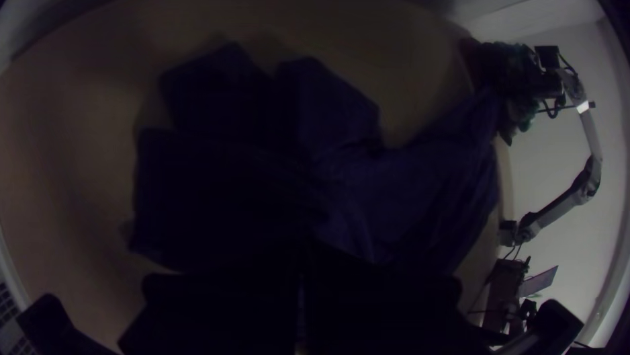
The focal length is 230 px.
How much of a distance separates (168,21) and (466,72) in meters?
0.635

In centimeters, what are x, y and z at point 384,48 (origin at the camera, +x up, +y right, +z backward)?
(18.7, 10.4, -29.0)

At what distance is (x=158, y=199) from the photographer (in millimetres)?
129

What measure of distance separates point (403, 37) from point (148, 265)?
17.85 inches

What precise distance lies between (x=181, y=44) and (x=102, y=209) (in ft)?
0.519

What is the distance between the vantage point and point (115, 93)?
0.129 m

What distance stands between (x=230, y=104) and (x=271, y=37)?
3.78 inches

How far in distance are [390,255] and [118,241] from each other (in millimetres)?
263

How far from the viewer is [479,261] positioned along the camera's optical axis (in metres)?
0.452

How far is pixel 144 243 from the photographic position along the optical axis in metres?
0.128

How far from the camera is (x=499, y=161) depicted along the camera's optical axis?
0.556m

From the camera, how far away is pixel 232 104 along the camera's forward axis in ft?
0.546

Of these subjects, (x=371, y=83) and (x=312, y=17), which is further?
(x=371, y=83)

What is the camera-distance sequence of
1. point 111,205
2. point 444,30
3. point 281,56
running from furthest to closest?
1. point 444,30
2. point 281,56
3. point 111,205

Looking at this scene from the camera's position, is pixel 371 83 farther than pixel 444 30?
No

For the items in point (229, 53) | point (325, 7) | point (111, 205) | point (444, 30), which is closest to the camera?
point (111, 205)

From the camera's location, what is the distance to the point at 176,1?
152 millimetres

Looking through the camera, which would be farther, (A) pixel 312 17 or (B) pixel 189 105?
(A) pixel 312 17

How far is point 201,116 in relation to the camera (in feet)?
0.520

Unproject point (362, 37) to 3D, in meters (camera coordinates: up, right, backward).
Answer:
(0.189, 0.067, -0.269)

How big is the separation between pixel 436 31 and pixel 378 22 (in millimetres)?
231

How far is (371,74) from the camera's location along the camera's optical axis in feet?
0.884

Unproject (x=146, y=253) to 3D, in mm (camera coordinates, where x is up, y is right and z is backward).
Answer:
(-54, -118, -126)
